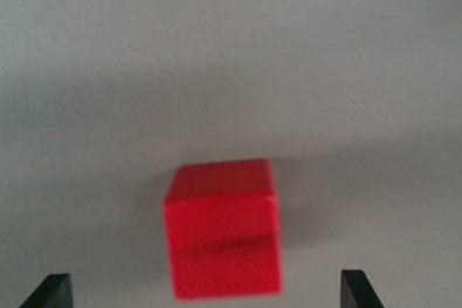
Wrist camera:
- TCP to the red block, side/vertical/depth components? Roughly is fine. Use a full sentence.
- The move that takes the tool tip to the red block, in its own frame, is 0 cm to the right, 2 cm up and 4 cm forward.
